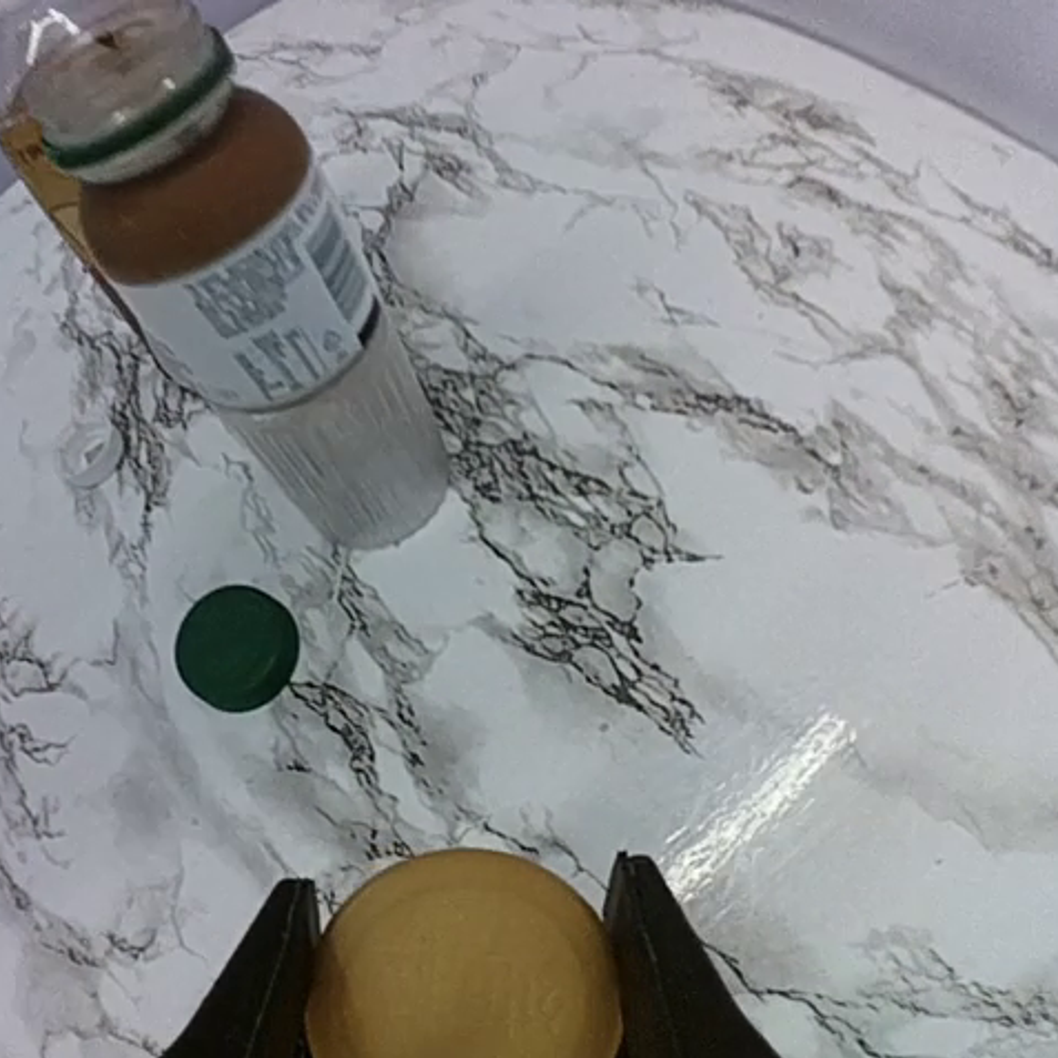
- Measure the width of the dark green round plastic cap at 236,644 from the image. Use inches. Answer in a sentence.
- The span of the dark green round plastic cap at 236,644 from edge to edge is 1.6 inches.
